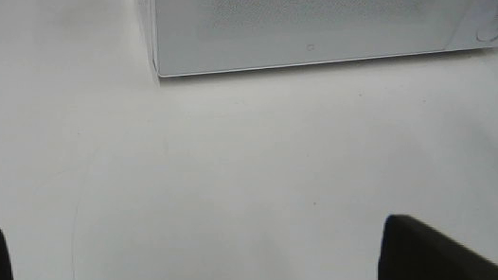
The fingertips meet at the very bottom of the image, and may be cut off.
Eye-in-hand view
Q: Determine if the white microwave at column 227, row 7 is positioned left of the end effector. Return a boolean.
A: false
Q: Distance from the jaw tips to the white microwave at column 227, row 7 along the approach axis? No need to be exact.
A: 14 inches
